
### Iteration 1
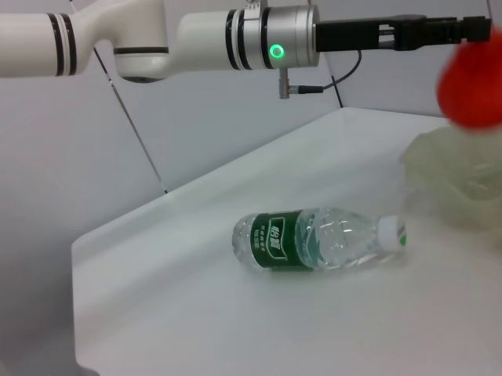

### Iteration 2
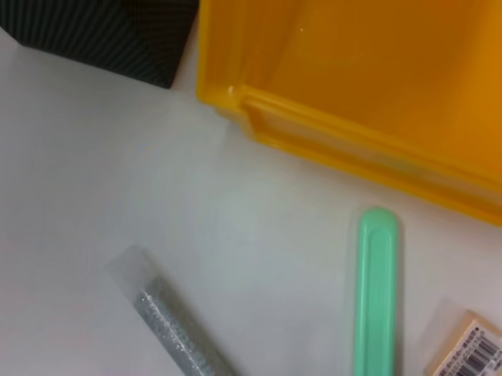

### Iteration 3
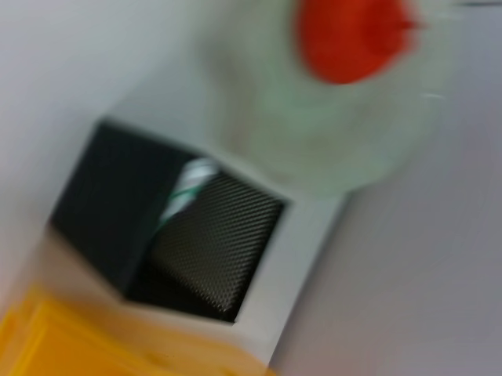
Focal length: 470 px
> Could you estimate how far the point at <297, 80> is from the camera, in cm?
36.5 centimetres
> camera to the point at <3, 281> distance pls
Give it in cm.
27.8 centimetres
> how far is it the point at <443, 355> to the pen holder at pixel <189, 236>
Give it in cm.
21.5 centimetres
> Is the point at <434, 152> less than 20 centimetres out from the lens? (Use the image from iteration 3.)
no
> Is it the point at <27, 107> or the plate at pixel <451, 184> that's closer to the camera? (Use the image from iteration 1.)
the plate at pixel <451, 184>
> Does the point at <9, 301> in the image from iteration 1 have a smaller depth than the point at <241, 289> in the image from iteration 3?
no
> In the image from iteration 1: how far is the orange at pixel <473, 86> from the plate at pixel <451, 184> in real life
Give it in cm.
17.1 centimetres
